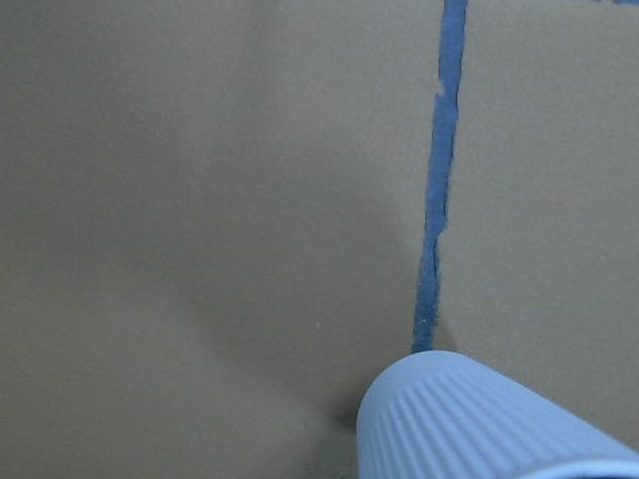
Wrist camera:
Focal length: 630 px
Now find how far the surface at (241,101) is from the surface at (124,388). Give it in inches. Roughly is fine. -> 5
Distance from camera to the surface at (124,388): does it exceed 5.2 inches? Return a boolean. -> true
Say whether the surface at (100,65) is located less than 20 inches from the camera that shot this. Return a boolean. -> true
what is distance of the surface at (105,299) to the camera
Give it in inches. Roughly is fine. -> 9
